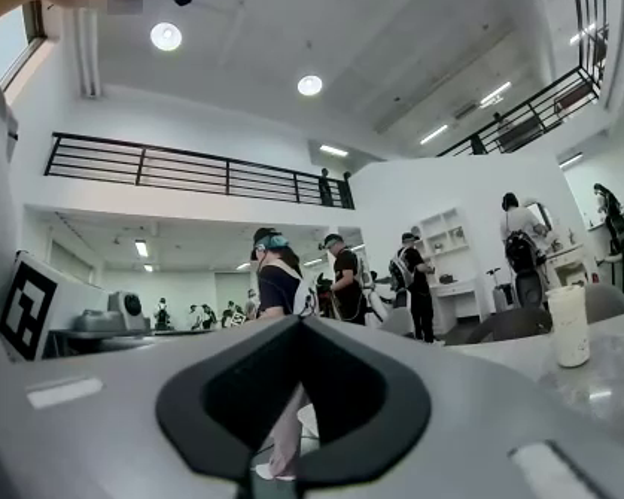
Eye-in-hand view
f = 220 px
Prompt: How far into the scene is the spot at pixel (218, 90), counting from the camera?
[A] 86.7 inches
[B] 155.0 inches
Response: [B]

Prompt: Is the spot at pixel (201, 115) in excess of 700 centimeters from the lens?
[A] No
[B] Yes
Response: [A]

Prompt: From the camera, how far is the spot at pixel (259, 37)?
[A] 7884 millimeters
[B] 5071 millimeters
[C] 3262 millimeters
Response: [C]

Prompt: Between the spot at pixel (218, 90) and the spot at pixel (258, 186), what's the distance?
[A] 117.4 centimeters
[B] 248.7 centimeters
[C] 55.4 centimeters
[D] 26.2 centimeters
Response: [B]

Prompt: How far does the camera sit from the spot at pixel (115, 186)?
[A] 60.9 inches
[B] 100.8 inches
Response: [B]

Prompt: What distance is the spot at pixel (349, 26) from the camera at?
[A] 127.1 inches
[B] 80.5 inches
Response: [A]

